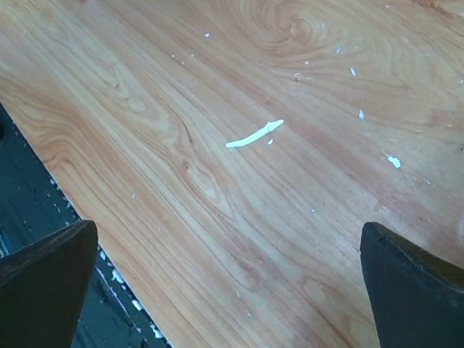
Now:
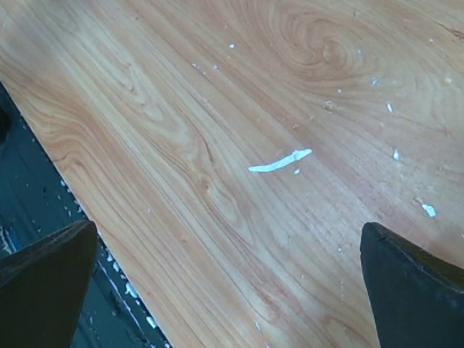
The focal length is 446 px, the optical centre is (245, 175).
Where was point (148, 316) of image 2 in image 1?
[133, 300]
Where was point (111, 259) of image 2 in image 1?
[99, 248]
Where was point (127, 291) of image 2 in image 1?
[113, 277]
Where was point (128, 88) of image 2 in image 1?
[113, 85]
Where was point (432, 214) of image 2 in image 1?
[398, 165]
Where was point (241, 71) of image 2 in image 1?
[216, 56]
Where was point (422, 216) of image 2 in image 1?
[388, 169]
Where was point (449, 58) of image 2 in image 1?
[405, 21]
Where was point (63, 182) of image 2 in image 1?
[52, 181]
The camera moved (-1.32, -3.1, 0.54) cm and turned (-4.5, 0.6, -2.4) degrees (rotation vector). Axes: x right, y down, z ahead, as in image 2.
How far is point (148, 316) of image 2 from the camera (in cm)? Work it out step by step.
Match in image 1: (133, 300)
Lens distortion: small
With the camera's turn undone = (133, 300) rotated by (4.5, -0.6, 2.4) degrees = (126, 258)
Parallax in y = 258 - 316 = -58 px
Pixels from centre = 258 - 175 = 83 px
Depth = (focal length × move down - pixels from centre × move ahead) / parallax = (446 × (-3.1) - 83 × 0.54) / (-58) = (-1382.6 - 44.82) / (-58) = -1427.42 / (-58) = 24.6 cm
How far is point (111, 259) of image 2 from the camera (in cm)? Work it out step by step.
Match in image 1: (99, 248)
Lens distortion: small
With the camera's turn undone = (99, 248) rotated by (4.5, -0.6, 2.4) degrees = (93, 206)
Parallax in y = 206 - 259 = -53 px
Pixels from centre = 206 - 175 = 31 px
Depth = (focal length × move down - pixels from centre × move ahead) / parallax = (446 × (-3.1) - 31 × 0.54) / (-53) = (-1382.6 - 16.74) / (-53) = -1399.34 / (-53) = 26.4 cm
